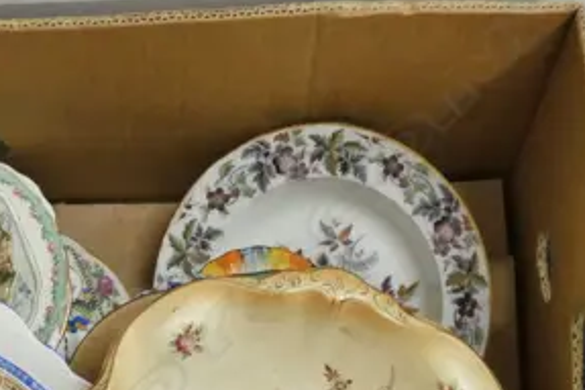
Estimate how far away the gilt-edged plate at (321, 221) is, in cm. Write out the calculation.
Edge pixels: (165, 230), (490, 295)
Physical size ≈ 21.1 cm
Size in pixels = √((490 − 165)² + (295 − 230)²) = 331 px
Focal length ≈ 1820 px
Distance = focal length × physical size ÷ size in pixels = 1820 × 21.1 ÷ 331 = 116.0 cm
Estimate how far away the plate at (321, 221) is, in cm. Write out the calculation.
Edge pixels: (165, 230), (490, 295)
Physical size ≈ 21.1 cm
Size in pixels = √((490 − 165)² + (295 − 230)²) = 331 px
Distance = focal length × physical size ÷ size in pixels = 1820 × 21.1 ÷ 331 = 116.0 cm
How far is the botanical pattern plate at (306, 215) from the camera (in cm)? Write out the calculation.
Edge pixels: (161, 238), (490, 306)
Physical size ≈ 21.4 cm
Size in pixels = √((490 − 161)² + (306 − 238)²) = 336 px
Distance = focal length × physical size ÷ size in pixels = 1820 × 21.4 ÷ 336 = 115.9 cm
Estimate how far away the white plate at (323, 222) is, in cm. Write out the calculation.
Edge pixels: (166, 226), (490, 294)
Physical size ≈ 21.0 cm
Size in pixels = √((490 − 166)² + (294 − 226)²) = 331 px
Distance = focal length × physical size ÷ size in pixels = 1820 × 21.0 ÷ 331 = 115.5 cm
